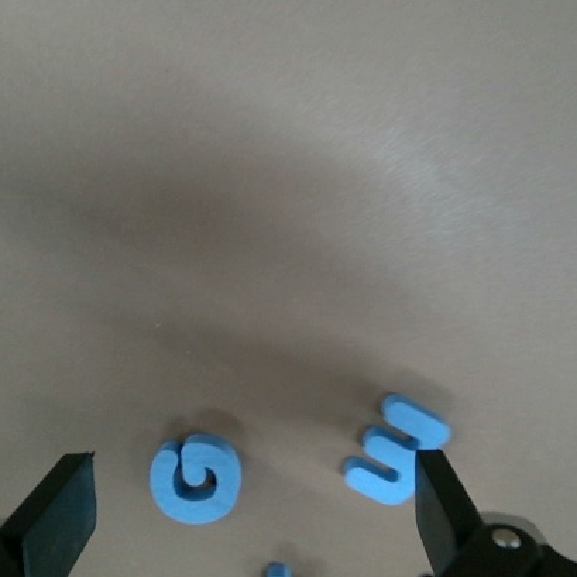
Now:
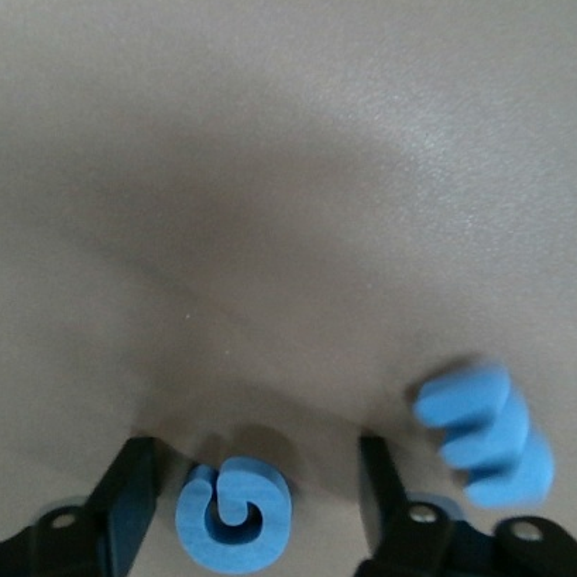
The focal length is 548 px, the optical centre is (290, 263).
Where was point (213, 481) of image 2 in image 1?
[178, 452]
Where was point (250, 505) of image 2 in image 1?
[207, 470]
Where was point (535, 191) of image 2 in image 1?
[424, 227]
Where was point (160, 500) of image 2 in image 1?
[138, 467]
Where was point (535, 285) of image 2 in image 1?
[426, 299]
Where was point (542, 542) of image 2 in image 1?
on the gripper
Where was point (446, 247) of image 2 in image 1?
[357, 270]
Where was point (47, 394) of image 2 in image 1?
[49, 384]
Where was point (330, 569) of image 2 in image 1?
[273, 522]
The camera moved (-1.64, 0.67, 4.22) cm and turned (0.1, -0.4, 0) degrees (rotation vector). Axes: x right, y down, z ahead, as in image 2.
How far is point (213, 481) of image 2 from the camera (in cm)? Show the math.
Match in image 1: (178, 452)
Lens distortion: small
With the camera's turn undone = (178, 452) rotated by (-0.1, 0.4, 0) degrees = (182, 453)
Shift in x = 182 - 213 = -31 px
Pixels from centre = 182 - 290 = -108 px
Depth = (focal length · move right - pixels from centre · move ahead) / shift = (548 · (-1.64) - (-108) · 4.22) / (-31) = (-898.72 - (-455.76)) / (-31) = -442.96 / (-31) = 14.3 cm
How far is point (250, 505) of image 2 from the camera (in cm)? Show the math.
Match in image 1: (207, 470)
Lens distortion: small
With the camera's turn undone = (207, 470) rotated by (-0.1, 0.4, 0) degrees = (211, 471)
Shift in x = 211 - 250 = -39 px
Pixels from centre = 211 - 290 = -79 px
Depth = (focal length · move right - pixels from centre · move ahead) / shift = (548 · (-1.64) - (-79) · 4.22) / (-39) = (-898.72 - (-333.38)) / (-39) = -565.34 / (-39) = 14.5 cm
